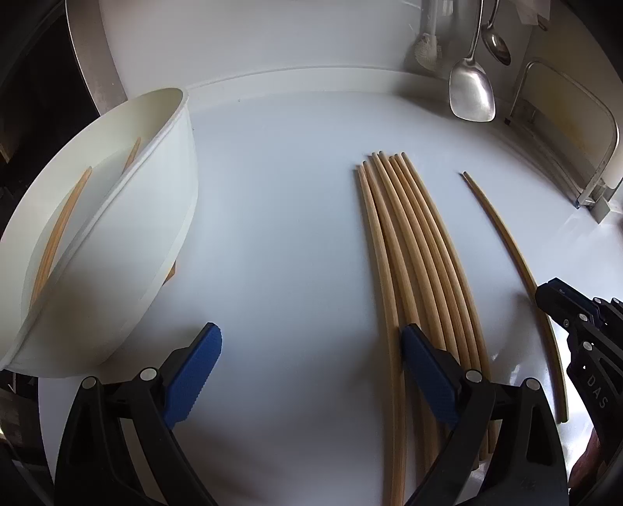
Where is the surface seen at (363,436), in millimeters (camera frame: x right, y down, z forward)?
(25, 86, 91)

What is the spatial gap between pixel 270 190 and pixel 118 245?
0.396 ft

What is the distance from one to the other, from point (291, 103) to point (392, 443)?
35.6 centimetres

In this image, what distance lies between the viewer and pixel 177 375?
68 millimetres

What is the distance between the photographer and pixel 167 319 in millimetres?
126

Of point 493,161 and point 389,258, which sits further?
point 493,161

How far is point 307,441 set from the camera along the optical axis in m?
0.091

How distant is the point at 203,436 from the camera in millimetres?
91

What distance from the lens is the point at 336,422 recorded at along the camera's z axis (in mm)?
96

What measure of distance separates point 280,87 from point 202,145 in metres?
0.158

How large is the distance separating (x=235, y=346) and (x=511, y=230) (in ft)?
0.750

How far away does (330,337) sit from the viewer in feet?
0.394

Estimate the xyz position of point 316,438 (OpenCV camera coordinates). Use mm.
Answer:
(2, 86, 92)

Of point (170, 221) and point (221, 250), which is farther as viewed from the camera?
point (221, 250)

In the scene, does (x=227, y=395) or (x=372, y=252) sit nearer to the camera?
(x=227, y=395)

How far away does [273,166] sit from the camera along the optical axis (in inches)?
7.63

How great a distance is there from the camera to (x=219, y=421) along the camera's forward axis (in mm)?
96

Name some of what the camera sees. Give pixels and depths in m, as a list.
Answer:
- white plastic box [117, 218]: 0.074 m
